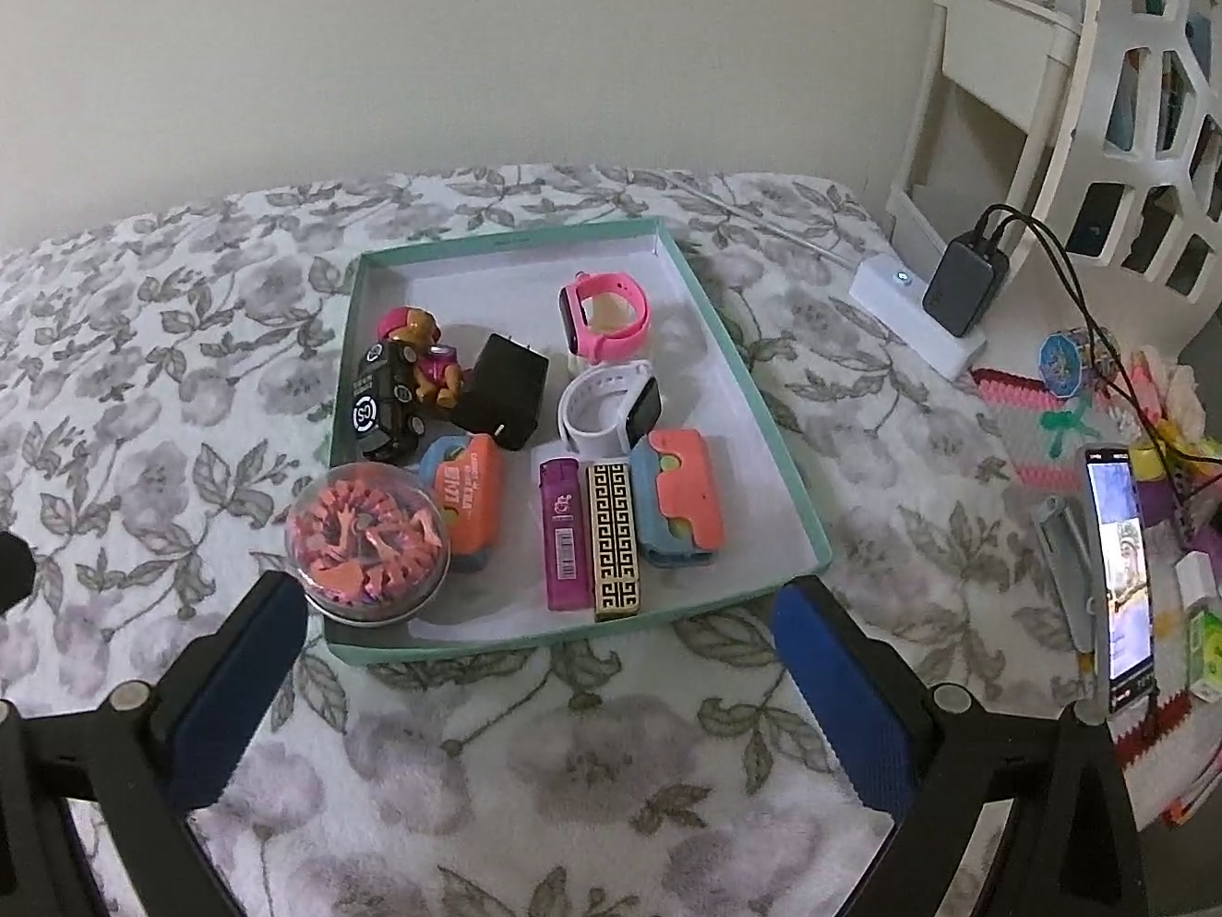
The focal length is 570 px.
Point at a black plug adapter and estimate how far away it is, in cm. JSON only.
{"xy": [503, 391], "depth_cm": 29.4}
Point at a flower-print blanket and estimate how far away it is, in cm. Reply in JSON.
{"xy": [92, 352], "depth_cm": 39.8}
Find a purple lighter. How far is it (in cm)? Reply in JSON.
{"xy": [563, 534], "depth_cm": 26.3}
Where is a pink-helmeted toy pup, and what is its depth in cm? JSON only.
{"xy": [425, 352], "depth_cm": 32.7}
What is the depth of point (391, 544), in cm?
22.2
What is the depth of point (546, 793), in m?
0.20
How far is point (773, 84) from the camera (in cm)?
48.0
